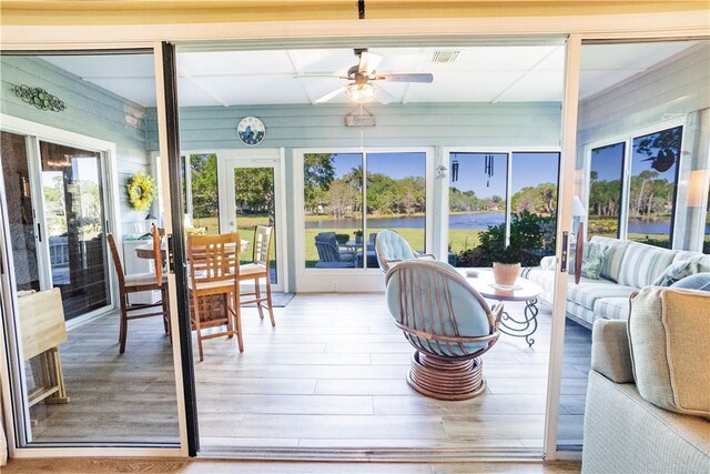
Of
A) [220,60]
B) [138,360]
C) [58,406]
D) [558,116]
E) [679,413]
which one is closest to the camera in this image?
[679,413]

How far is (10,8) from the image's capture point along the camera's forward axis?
1.55m

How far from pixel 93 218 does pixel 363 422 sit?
312 centimetres

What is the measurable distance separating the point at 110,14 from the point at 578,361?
300cm

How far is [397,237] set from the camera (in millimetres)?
4094

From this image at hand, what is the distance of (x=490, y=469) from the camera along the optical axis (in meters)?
1.70

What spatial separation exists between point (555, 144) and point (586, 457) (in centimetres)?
457

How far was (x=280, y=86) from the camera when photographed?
13.3ft

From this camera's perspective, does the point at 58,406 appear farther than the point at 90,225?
No

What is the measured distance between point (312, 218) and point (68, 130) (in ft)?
9.64

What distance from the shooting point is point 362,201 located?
16.7 feet

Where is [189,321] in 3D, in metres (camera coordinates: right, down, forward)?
(-0.87, 0.44, 1.75)

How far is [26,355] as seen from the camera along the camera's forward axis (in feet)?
6.20

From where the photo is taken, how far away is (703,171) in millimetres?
2117

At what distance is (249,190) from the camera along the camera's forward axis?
5.07m

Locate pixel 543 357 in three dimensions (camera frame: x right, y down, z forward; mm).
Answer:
(1639, 1054, 2893)

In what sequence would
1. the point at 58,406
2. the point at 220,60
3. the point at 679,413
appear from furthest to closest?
the point at 220,60 → the point at 58,406 → the point at 679,413

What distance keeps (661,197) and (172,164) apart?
291 centimetres

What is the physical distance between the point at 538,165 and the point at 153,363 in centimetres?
535

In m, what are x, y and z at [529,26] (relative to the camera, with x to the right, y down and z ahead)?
(0.81, -0.98, 1.54)

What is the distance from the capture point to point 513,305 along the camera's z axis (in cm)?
428

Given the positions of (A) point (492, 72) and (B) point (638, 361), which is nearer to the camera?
(B) point (638, 361)

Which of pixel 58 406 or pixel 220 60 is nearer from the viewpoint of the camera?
pixel 58 406
